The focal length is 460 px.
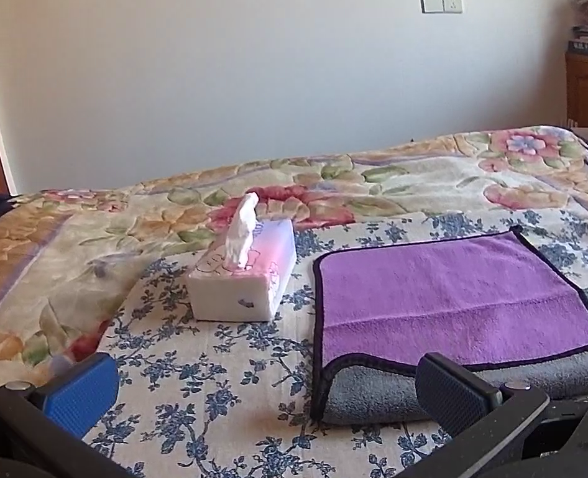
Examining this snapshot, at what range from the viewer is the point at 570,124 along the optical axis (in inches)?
64.99

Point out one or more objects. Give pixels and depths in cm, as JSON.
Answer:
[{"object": "blue-flowered cloth", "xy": [204, 367], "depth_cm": 40.9}]

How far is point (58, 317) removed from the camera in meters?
0.556

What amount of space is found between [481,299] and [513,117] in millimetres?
1610

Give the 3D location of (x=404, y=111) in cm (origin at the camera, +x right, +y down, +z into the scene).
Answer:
(44.1, -50.4, 175.4)

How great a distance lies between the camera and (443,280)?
50.2 centimetres

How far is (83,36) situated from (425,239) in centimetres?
160.6

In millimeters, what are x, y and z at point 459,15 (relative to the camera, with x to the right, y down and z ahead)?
(662, -880, 1598)

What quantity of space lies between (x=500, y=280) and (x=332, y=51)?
1398 mm

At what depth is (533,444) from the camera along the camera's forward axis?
0.086 meters

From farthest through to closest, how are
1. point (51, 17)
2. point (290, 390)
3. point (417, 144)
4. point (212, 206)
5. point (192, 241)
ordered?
1. point (51, 17)
2. point (417, 144)
3. point (212, 206)
4. point (192, 241)
5. point (290, 390)

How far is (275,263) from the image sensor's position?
488mm

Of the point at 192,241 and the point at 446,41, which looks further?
the point at 446,41

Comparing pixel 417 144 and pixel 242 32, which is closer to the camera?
pixel 417 144

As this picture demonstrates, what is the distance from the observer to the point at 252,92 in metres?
1.711

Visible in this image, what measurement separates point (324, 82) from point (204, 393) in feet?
5.022

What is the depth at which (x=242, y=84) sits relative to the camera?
1696mm

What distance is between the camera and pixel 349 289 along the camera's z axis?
510 mm
